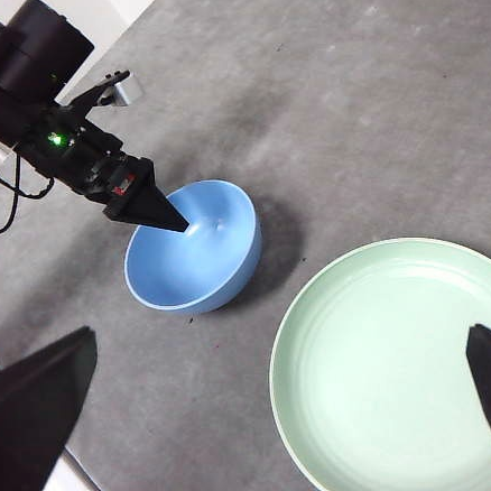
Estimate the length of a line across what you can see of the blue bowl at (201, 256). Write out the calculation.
Actual span ≈ 13.1 cm
Edges: (146, 305), (248, 196)
Apparent span = √((248 - 146)² + (305 - 196)²) = 149 px
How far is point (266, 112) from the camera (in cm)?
59.7
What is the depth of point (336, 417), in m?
0.37
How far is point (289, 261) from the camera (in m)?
0.47
